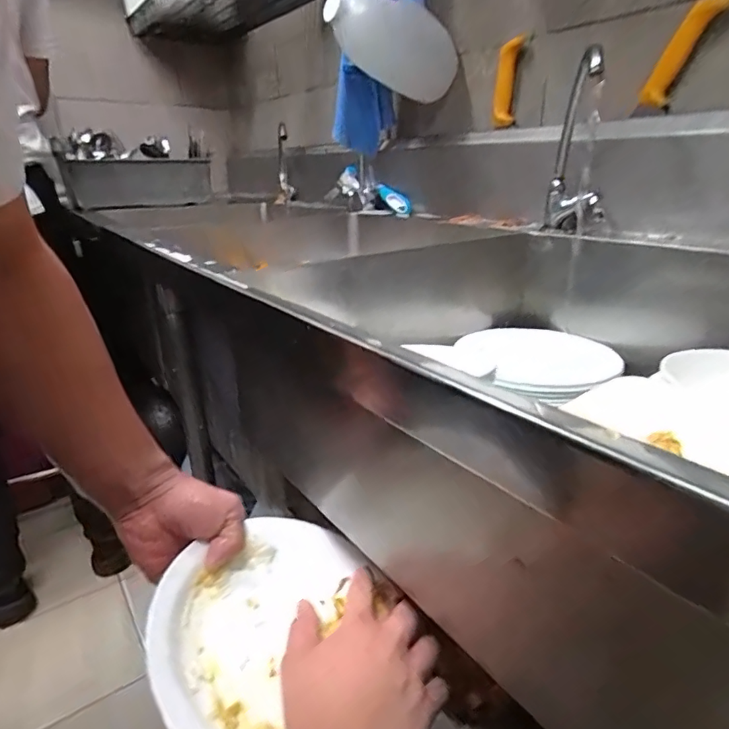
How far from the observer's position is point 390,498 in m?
0.445

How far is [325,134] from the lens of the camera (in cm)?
147.4

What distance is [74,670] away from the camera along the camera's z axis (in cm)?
113.6

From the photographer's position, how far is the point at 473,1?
3.229ft

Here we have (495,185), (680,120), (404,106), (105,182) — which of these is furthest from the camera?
(105,182)

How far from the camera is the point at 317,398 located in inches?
20.67

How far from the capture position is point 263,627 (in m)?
0.410

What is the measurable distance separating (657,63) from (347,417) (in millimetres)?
758

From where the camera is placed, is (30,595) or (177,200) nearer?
(30,595)

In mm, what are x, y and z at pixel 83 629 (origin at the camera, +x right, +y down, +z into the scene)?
(-672, 635, 1200)

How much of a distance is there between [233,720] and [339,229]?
43.93 inches

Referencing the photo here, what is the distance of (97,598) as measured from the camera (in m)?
1.251

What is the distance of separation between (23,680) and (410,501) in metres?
1.201

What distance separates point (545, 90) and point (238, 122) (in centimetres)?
133.3

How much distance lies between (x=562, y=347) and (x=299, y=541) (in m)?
0.527

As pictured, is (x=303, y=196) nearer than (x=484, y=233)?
No

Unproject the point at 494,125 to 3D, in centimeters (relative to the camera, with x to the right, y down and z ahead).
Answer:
(25.3, -46.4, 97.3)

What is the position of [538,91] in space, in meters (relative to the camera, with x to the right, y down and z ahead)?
(0.315, -0.495, 0.908)

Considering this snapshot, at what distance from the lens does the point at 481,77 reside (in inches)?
39.00

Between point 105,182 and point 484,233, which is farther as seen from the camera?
point 105,182

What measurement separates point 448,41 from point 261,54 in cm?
84.6

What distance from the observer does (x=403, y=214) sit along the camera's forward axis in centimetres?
114.7

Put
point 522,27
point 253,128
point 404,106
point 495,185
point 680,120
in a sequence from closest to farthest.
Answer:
point 680,120 → point 522,27 → point 495,185 → point 404,106 → point 253,128
